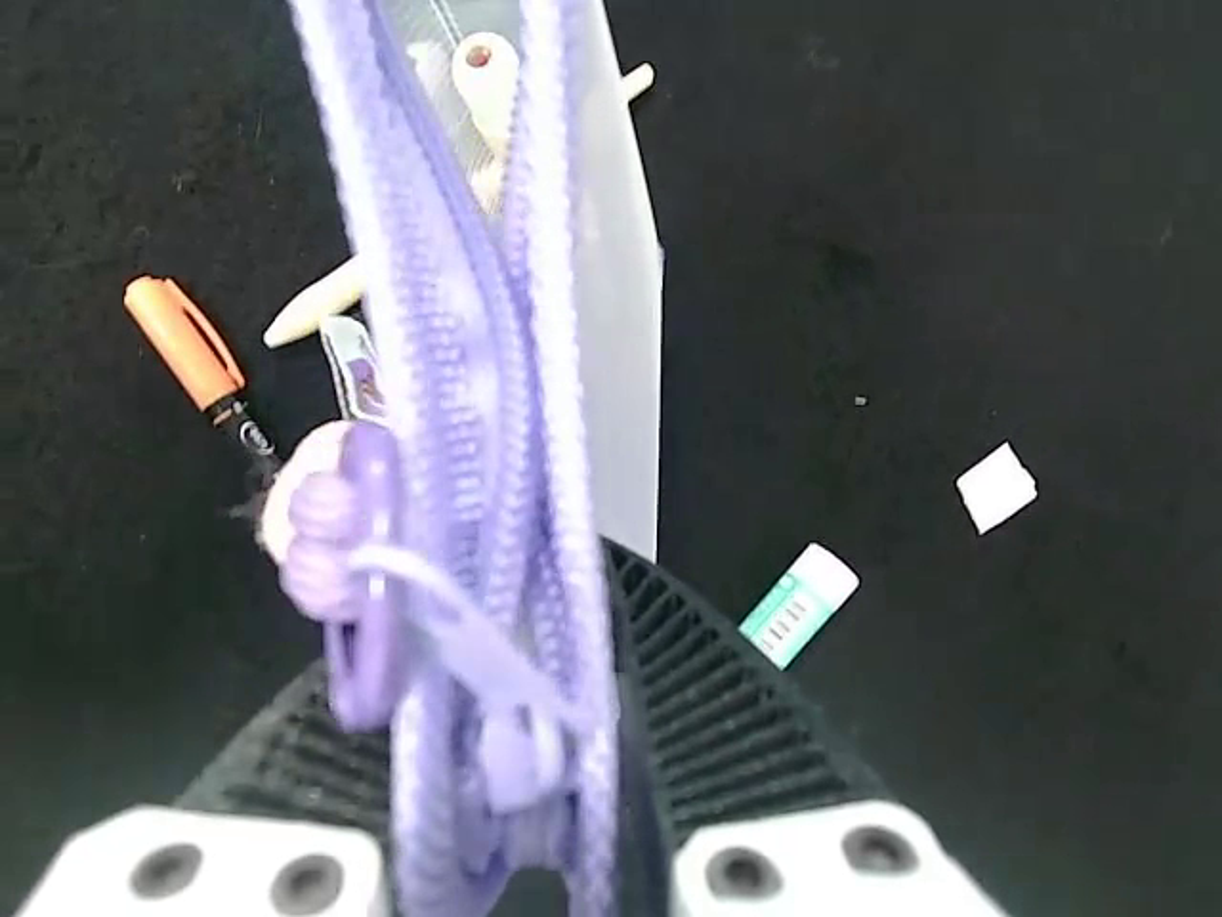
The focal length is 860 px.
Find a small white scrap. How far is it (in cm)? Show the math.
Pixel: (993, 486)
Edges: (967, 507), (1023, 468)
Size in the image = √((1023 - 967)² + (507 - 468)²) = 68 px
Real size ≈ 2.4 cm
Distance = focal length × real size / size in the image = 860 × 2.4 / 68 = 30.4 cm
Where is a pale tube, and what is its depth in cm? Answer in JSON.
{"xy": [317, 302], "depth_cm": 26.5}
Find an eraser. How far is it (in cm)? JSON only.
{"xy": [799, 604], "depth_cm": 28.2}
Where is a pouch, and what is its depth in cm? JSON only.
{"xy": [514, 362], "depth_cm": 10.2}
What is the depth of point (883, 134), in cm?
28.8
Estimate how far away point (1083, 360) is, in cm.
29.9
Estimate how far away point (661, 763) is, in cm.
8.9
